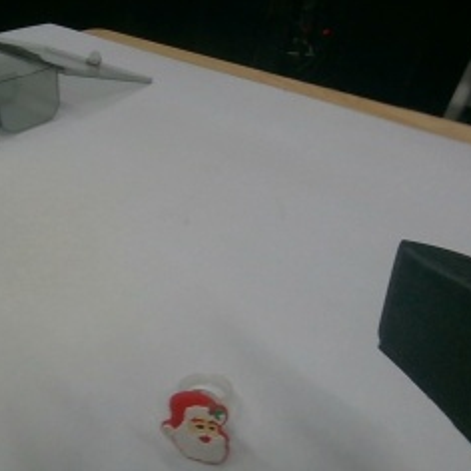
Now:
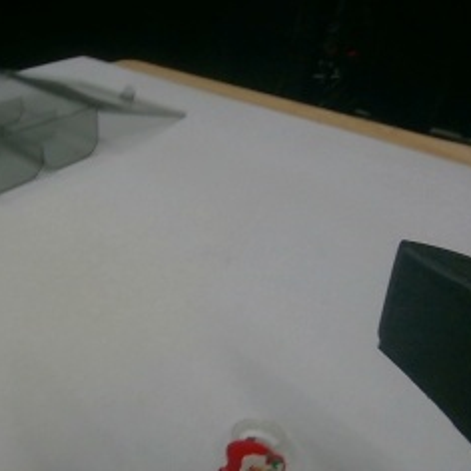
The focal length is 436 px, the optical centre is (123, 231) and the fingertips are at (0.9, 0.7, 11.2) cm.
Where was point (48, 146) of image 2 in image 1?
[6, 109]
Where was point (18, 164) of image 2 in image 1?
out of view
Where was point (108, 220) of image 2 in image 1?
[67, 184]
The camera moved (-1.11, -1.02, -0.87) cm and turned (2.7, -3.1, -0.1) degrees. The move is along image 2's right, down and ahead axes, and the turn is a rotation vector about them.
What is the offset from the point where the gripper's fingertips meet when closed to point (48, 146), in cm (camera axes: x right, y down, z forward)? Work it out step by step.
Match in image 1: (6, 109)
Lens distortion: small
Corrected for the turn = (6, 109) rotated by (-2.7, 3.1, 0.1) degrees = (32, 132)
Parallax in x = 32 - 48 = -16 px
Pixels from centre = 32 - 123 = -91 px
Depth = (focal length * move right - pixels from centre * move ahead) / parallax = (436 * (-1.11) - (-91) * (-0.87)) / (-16) = (-483.96 - 79.17) / (-16) = -563.13 / (-16) = 35.2 cm
Right of the camera = (x - centre x) * depth / focal length = (48 - 123) * 35.2 / 436 = -6.1 cm
Down from the camera = (y - centre y) * depth / focal length = (146 - 231) * 35.2 / 436 = -6.9 cm
Offset = (right, down, depth) - fingertips = (-6.1, -6.9, 35.2) - (0.9, 0.7, 11.2) = (-7.0, -7.6, 24.0) cm
Between the fingers? no
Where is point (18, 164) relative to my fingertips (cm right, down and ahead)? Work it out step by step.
Match in image 1: out of view, so can't triangulate
Depth by eye: about 33.7 cm
Right of the camera = (x - centre x) * depth / focal length = (18 - 123) * 33.7 / 436 = -8.1 cm
Down from the camera = (y - centre y) * depth / focal length = (164 - 231) * 33.7 / 436 = -5.2 cm
Offset = (right, down, depth) - fingertips = (-8.1, -5.2, 33.7) - (0.9, 0.7, 11.2) = (-9.0, -5.9, 22.5) cm
Between the fingers? no
